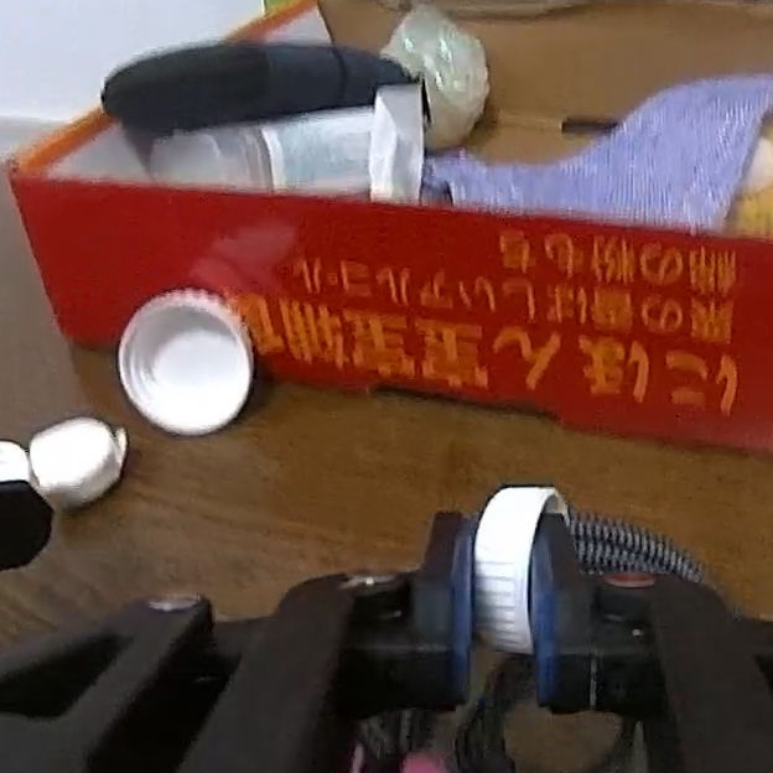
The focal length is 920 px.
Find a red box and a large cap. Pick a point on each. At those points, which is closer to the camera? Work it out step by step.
Red box: pixel (620, 338), depth ~ 23.3 cm
Large cap: pixel (187, 364), depth ~ 26.9 cm
Comparison: 23.3 < 26.9
Answer: red box
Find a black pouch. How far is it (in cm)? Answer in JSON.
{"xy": [247, 86], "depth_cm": 29.4}
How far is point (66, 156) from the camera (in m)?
0.300
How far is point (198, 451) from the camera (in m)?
0.262
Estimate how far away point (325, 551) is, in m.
0.226
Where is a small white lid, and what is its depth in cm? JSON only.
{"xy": [76, 462], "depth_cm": 24.1}
